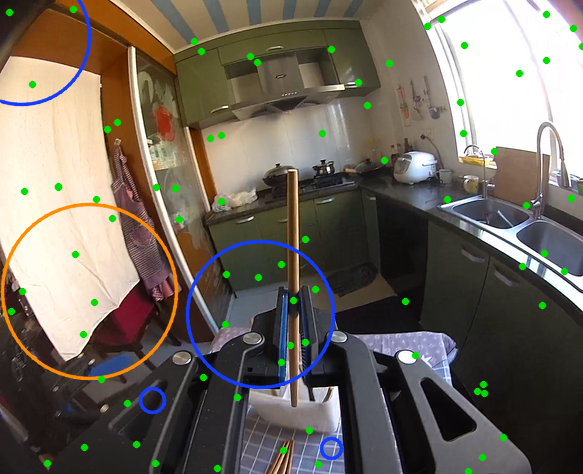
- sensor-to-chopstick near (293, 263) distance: 132 mm
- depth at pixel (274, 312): 99 mm
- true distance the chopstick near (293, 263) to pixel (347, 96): 2299 mm
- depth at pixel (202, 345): 1488 mm
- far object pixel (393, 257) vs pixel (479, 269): pixel (393, 257)
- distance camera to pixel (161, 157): 1188 mm
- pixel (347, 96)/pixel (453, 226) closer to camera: pixel (453, 226)
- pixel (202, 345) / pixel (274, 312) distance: 1714 mm
